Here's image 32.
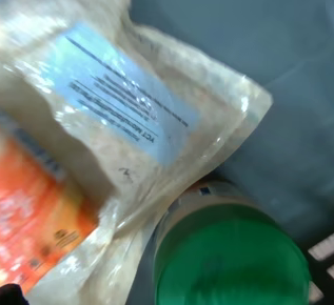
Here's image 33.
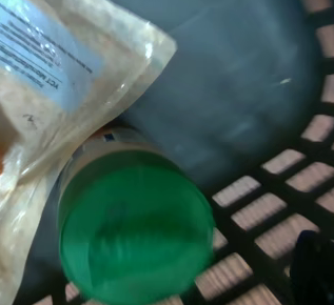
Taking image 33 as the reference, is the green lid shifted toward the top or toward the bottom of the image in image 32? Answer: toward the bottom
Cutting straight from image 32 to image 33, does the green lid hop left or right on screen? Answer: left
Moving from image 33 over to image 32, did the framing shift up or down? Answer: up
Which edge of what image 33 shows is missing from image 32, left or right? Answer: right
